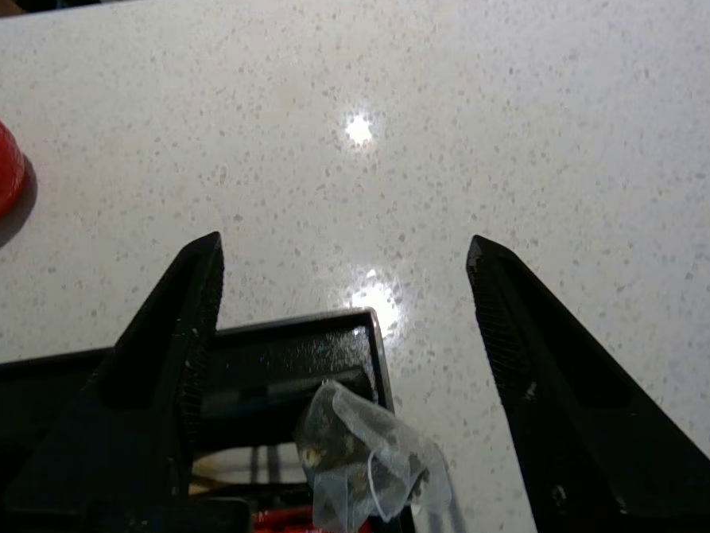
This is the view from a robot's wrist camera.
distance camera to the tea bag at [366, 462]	15 centimetres
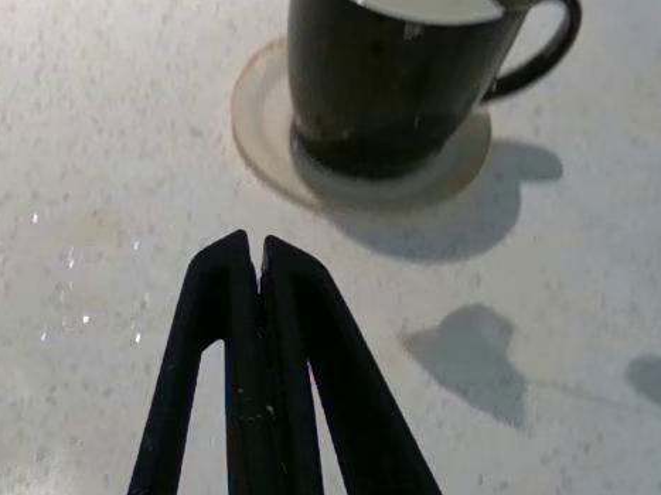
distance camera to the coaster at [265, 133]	43 centimetres
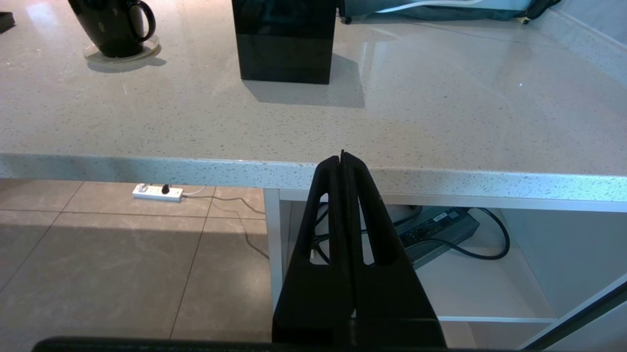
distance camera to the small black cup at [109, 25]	45 centimetres
